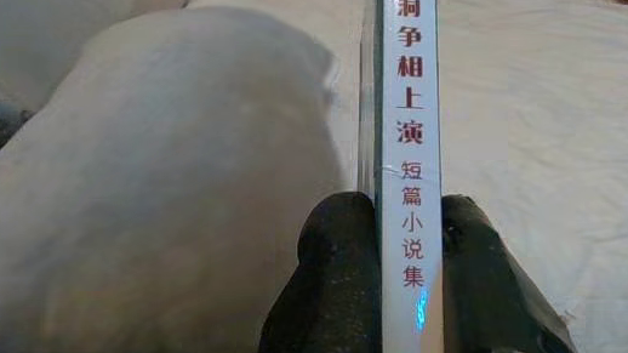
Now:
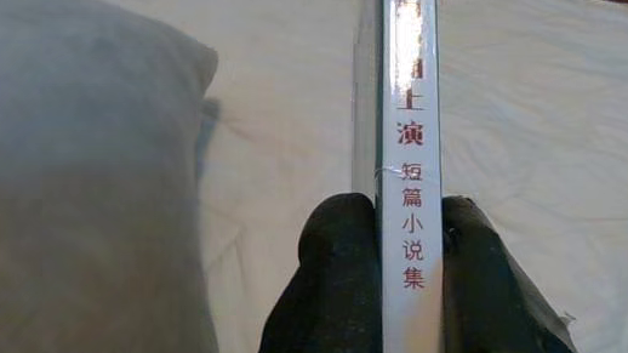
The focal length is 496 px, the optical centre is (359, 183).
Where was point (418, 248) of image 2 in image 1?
moved
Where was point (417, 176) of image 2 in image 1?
moved
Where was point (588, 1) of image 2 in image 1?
out of view
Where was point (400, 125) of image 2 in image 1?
moved
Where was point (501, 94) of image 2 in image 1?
[554, 82]
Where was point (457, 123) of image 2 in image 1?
[513, 102]
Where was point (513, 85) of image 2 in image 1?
[565, 76]
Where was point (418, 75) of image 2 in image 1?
moved
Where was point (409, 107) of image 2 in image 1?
moved
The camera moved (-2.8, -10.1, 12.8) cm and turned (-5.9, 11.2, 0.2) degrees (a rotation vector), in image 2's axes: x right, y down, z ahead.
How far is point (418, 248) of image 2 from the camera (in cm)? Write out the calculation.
Match in image 1: it moved, so can't triangulate
Estimated depth ≈ 7.5 cm
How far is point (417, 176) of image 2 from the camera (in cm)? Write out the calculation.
Match in image 1: it moved, so can't triangulate
Estimated depth ≈ 7.9 cm
